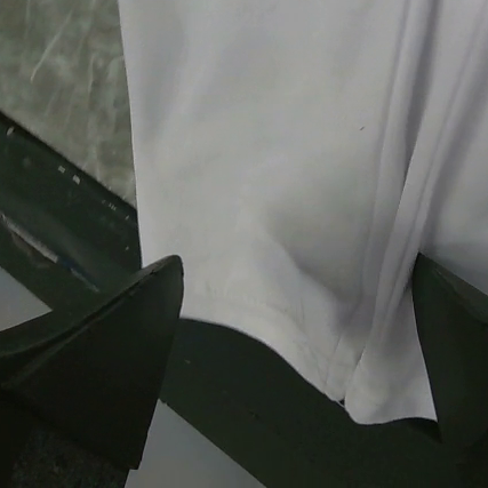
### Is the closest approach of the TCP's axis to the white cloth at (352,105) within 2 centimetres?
No.

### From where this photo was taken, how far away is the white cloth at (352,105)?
13.6 centimetres.

